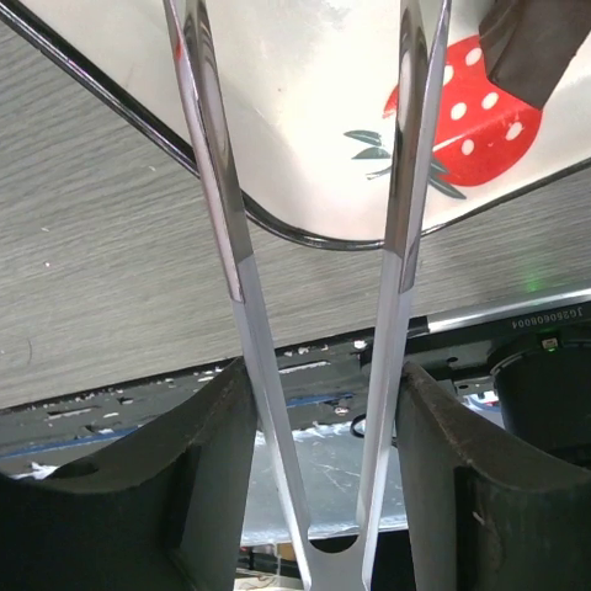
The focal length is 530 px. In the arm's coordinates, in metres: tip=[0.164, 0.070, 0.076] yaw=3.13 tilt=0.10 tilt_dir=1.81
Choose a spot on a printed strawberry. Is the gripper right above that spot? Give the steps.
Printed strawberry: pixel (488, 126)
Going straight down, the gripper lands at: (320, 216)
Gap right in the picture ≈ 0.052 m
Gap up in the picture ≈ 0.030 m
Picture right, in the arm's axes = (cos(yaw), sin(yaw)) = (cos(3.13), sin(3.13)) = (-1.000, 0.012)
Picture up, in the arm's axes = (-sin(yaw), cos(yaw)) = (-0.012, -1.000)
Move = gap right × picture right + gap up × picture up = 0.052 × (-1.000, 0.012) + 0.030 × (-0.012, -1.000) = (-0.052, -0.029) m
New position = tip + move = (0.164, 0.070) + (-0.052, -0.029) = (0.112, 0.041) m
Length of the move = √((-0.052)² + (-0.029)²) = 0.060 m
Lined up (within 0.02 m)? 0.060 ≥ 0.02, so no
